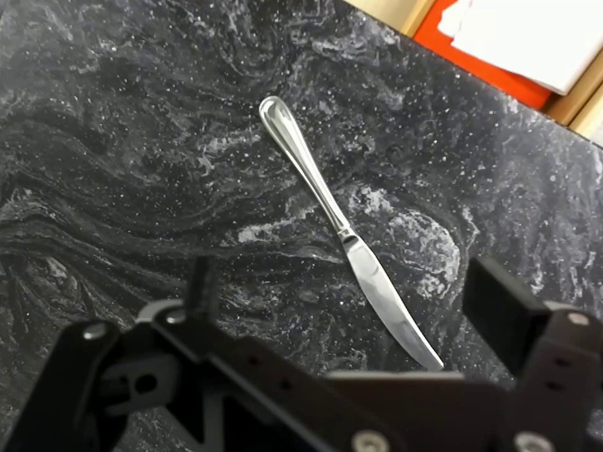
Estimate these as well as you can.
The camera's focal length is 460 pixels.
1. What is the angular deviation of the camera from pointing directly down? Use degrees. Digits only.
16
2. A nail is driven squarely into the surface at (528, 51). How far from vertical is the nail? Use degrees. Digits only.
11
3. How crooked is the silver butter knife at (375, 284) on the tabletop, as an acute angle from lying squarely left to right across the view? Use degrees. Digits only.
58
